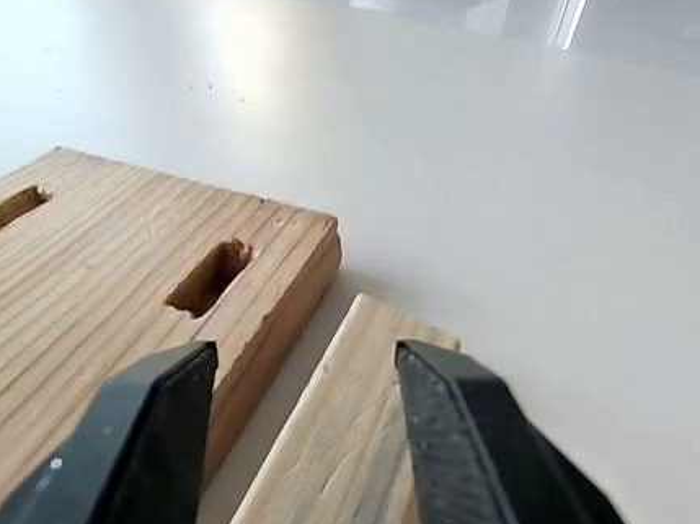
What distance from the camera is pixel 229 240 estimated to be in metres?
0.167

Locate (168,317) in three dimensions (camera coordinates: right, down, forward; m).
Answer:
(-0.051, 0.016, 0.137)

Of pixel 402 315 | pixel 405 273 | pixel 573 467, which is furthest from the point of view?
pixel 405 273

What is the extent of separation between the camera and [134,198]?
0.602ft

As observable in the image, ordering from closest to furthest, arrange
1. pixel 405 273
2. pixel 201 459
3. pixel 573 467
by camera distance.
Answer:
1. pixel 573 467
2. pixel 201 459
3. pixel 405 273

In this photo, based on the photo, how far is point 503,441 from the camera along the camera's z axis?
0.065 m

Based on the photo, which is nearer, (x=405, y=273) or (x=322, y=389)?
(x=322, y=389)

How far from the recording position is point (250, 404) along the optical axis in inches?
5.48

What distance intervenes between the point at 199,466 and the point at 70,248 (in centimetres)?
10.4

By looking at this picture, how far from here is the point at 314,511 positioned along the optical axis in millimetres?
99

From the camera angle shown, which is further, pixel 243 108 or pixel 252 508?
pixel 243 108

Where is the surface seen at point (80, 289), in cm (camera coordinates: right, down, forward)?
(-8.0, 0.8, 14.3)

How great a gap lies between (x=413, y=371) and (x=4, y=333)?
111mm

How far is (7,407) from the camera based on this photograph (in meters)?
0.110

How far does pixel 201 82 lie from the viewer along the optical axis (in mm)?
338

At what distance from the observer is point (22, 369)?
0.119 m

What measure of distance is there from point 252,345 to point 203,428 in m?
0.047

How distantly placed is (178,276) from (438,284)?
9.7 centimetres

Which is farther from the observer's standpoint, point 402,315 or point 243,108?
point 243,108

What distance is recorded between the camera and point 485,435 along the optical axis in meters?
0.066

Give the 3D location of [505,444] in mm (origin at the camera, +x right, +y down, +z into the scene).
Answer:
(21, 24, 65)

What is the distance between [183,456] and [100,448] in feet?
0.067

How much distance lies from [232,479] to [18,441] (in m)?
0.051
